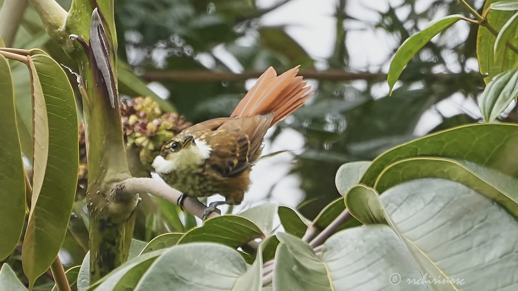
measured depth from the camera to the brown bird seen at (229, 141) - 72.4 cm
